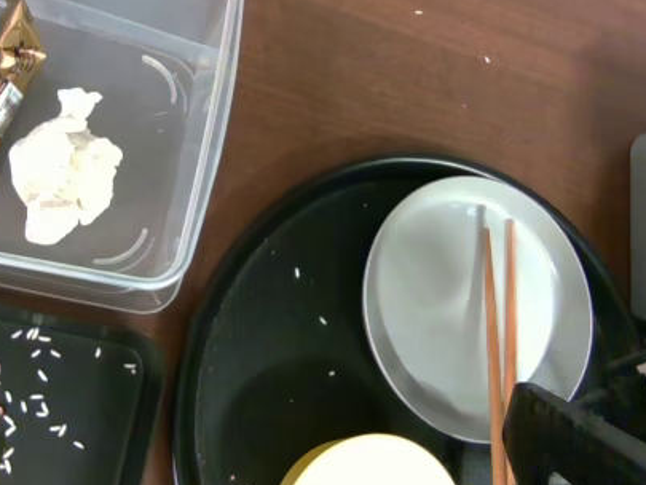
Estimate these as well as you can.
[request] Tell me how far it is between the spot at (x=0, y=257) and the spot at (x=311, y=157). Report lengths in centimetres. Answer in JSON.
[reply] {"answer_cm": 21.9}
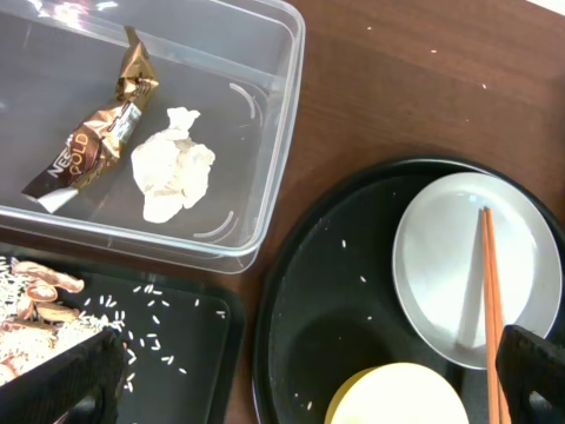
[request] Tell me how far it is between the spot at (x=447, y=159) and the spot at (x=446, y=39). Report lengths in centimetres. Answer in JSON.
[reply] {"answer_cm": 16.2}
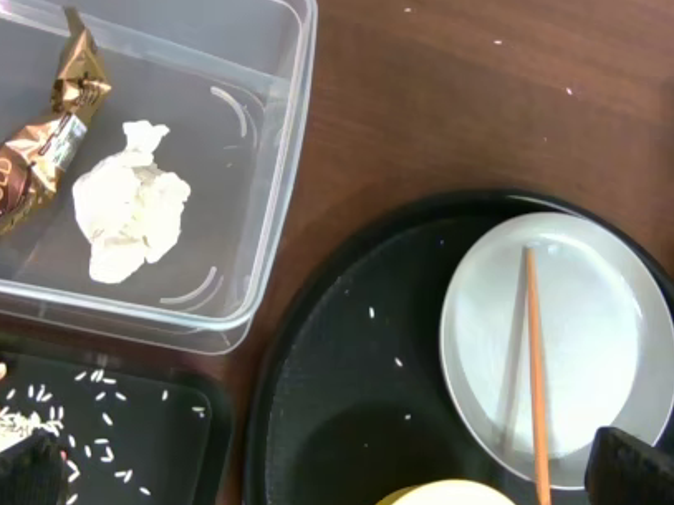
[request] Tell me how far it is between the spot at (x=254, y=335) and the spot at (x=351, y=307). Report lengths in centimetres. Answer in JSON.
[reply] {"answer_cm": 6.6}
